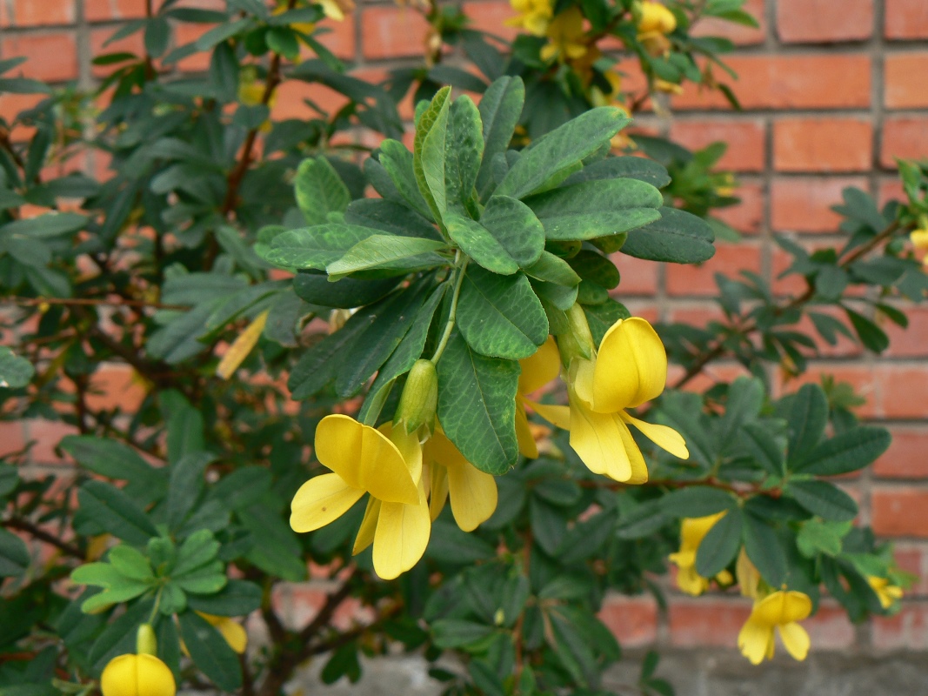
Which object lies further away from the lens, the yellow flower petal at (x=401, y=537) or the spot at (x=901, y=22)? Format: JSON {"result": "spot at (x=901, y=22)"}
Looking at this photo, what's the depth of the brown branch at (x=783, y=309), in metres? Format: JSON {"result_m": 0.366}
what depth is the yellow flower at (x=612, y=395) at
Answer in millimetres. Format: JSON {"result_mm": 182}
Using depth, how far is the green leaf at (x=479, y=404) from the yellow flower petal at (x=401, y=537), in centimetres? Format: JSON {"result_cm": 2.6}
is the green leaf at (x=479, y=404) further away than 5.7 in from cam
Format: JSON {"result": true}
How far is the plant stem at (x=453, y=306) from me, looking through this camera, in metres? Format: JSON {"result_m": 0.189}
